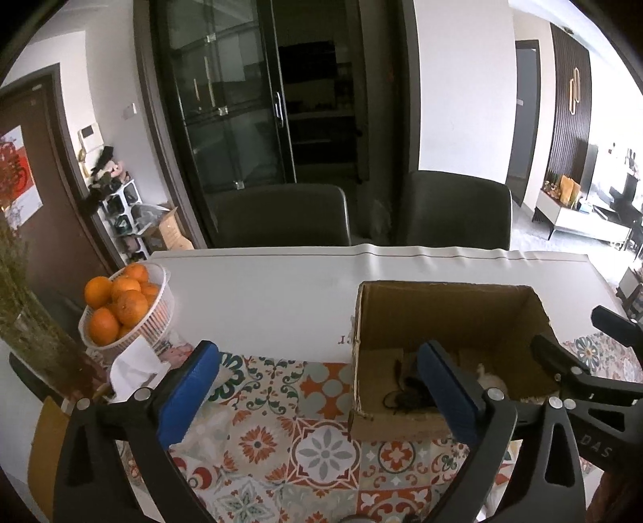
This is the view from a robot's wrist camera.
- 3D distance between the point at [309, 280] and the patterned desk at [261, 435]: 31.4 cm
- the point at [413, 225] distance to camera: 70.5 cm
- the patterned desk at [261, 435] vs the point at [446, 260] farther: the point at [446, 260]
